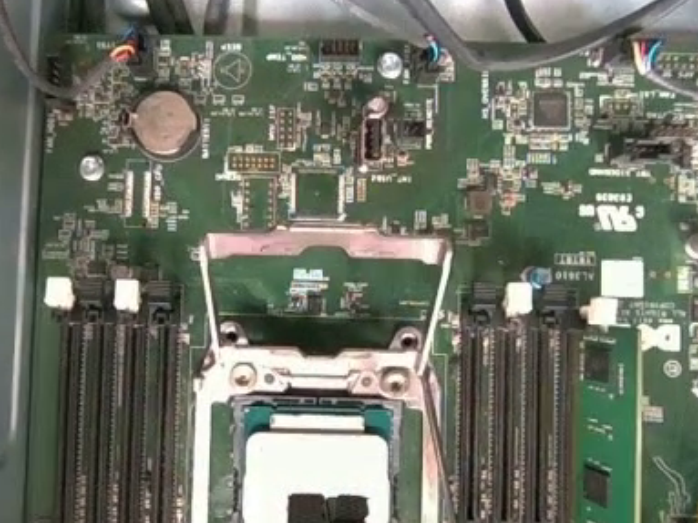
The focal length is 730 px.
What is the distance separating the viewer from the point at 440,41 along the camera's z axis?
207 millimetres

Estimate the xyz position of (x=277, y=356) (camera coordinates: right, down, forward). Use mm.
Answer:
(-21, 28, 213)

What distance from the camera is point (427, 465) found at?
226 mm

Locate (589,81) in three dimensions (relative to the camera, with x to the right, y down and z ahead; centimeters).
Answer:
(7.7, -5.8, 23.7)

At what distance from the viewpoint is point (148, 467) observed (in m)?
0.222

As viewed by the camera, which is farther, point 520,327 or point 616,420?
point 520,327

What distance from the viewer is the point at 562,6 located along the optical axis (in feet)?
0.823

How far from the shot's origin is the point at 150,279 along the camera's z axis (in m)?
0.223

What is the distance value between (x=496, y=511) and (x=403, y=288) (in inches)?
2.89

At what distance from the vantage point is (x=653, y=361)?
234mm

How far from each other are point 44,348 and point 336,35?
14.1 centimetres

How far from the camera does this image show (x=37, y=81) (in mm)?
202

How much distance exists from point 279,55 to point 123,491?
0.146 metres

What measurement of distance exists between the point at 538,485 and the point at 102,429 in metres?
0.135

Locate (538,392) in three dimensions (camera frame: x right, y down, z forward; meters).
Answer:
(0.058, 0.040, 0.228)

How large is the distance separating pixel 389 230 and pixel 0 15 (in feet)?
0.421

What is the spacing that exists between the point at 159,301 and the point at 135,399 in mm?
32

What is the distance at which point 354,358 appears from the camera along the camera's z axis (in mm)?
220

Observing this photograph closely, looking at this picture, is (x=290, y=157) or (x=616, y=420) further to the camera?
(x=290, y=157)

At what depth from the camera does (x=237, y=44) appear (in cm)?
23.0
